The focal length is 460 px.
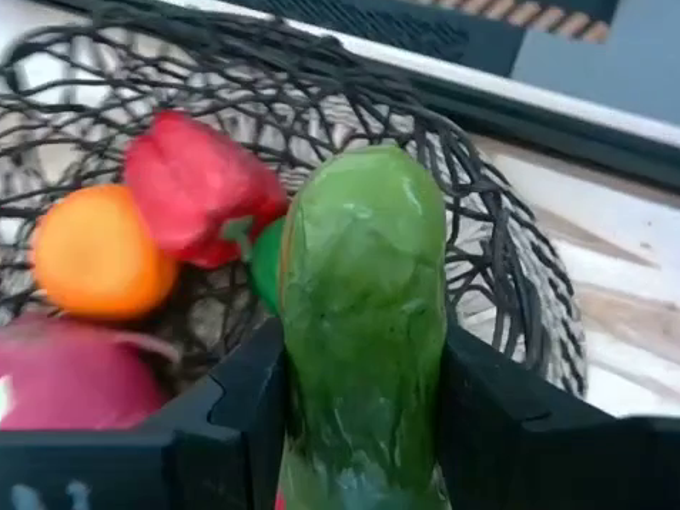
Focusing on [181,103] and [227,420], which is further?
[181,103]

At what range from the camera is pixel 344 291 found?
0.264 feet

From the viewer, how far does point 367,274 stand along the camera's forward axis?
80 millimetres

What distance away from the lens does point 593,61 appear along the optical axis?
297 millimetres

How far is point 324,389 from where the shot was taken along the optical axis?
84mm

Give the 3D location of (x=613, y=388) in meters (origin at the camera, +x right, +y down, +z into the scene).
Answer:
(0.145, 0.071, 0.258)

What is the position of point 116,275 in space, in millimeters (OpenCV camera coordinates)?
(-117, 11, 233)

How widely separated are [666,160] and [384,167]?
0.825 ft

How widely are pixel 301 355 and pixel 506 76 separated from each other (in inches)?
10.57

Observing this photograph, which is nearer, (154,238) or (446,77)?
(154,238)

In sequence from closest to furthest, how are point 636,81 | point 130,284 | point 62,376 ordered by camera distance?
point 62,376 < point 130,284 < point 636,81

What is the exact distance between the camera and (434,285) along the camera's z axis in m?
0.08

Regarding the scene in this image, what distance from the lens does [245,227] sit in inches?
9.29

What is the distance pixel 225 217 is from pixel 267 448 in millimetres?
165

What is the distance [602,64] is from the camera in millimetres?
296

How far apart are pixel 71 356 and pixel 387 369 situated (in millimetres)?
177

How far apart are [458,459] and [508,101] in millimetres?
253

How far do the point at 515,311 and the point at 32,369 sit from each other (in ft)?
0.77

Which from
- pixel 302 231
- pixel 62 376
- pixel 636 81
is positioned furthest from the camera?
pixel 636 81

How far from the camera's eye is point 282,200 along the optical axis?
24.4cm

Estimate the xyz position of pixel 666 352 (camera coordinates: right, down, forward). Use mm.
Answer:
(174, 52, 261)

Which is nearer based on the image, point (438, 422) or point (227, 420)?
point (227, 420)

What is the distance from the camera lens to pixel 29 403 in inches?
7.30
